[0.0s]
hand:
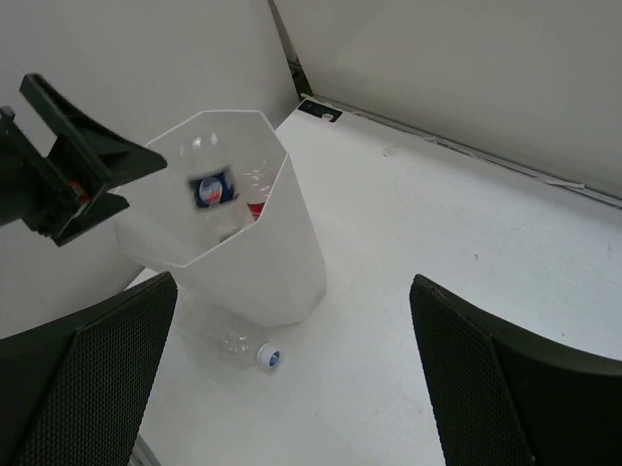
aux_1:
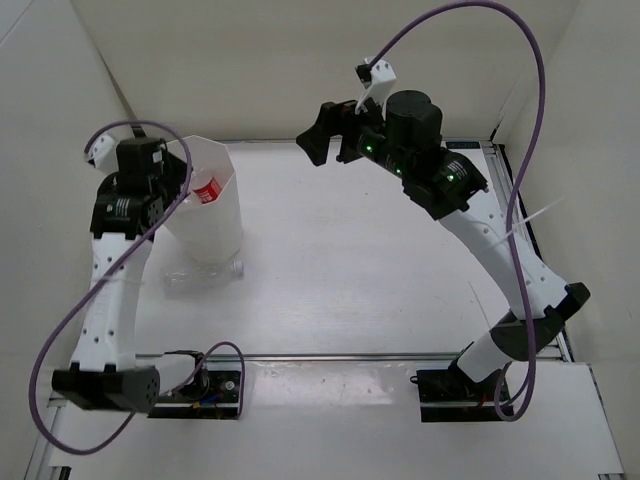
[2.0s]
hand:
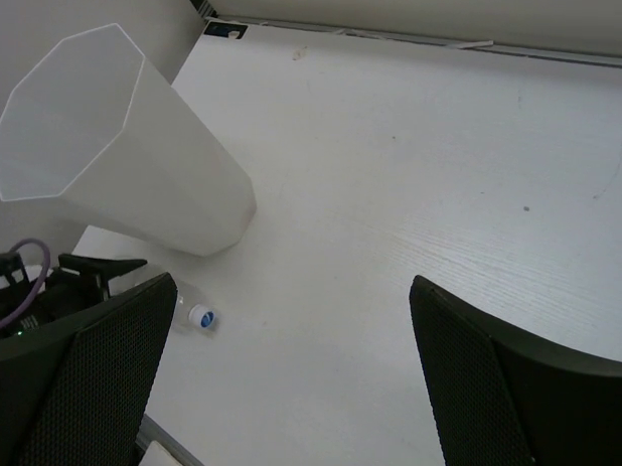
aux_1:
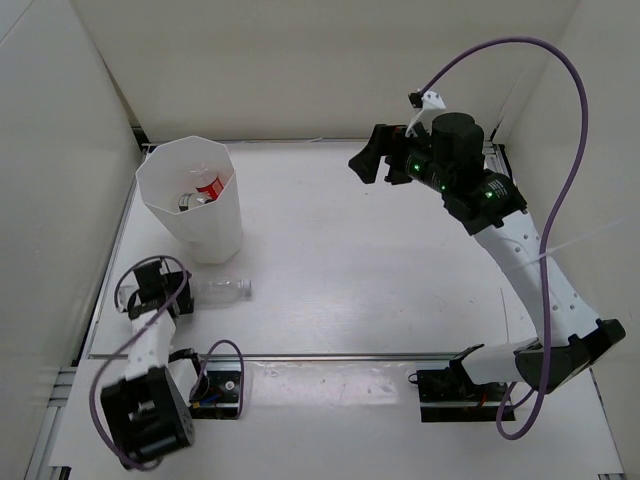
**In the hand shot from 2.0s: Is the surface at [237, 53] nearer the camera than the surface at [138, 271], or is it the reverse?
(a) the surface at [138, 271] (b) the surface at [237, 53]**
a

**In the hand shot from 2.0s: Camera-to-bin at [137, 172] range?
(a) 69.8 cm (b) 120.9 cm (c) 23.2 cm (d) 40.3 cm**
d

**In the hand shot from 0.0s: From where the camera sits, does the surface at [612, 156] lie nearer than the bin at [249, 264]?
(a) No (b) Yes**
a

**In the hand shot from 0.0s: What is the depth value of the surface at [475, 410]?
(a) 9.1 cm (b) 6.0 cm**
a

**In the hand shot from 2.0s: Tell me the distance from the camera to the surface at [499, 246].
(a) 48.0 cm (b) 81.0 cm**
a

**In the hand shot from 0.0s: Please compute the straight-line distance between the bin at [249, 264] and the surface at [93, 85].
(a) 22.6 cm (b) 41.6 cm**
b

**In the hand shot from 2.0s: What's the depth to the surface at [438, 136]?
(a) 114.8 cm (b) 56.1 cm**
b

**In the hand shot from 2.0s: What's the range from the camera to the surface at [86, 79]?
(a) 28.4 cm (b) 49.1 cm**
b

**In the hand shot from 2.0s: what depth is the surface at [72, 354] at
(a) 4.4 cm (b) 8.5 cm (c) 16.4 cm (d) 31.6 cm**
b

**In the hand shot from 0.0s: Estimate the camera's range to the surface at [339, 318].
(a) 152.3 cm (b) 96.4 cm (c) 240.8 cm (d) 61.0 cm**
d

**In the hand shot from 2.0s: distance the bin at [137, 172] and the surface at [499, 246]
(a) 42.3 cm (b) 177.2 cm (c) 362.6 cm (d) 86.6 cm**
a

